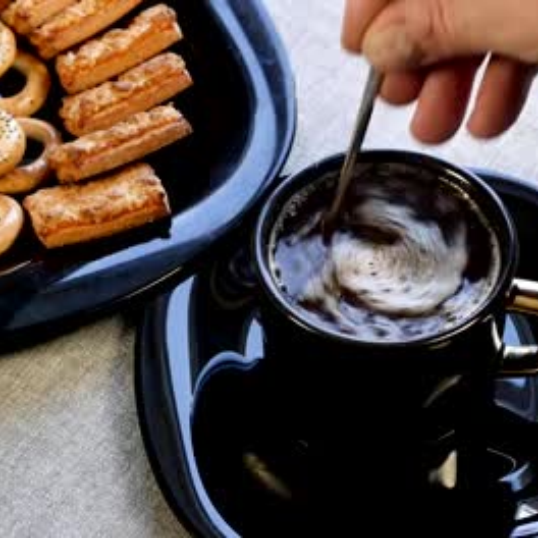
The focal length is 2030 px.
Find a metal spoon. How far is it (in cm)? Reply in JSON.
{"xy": [353, 149], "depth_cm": 62.3}
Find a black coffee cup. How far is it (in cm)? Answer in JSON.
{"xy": [400, 384], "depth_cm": 60.1}
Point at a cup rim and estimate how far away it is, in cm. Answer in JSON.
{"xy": [400, 159], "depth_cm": 64.3}
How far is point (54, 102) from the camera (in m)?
0.77
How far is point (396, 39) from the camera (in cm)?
61.2
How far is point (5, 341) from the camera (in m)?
0.66
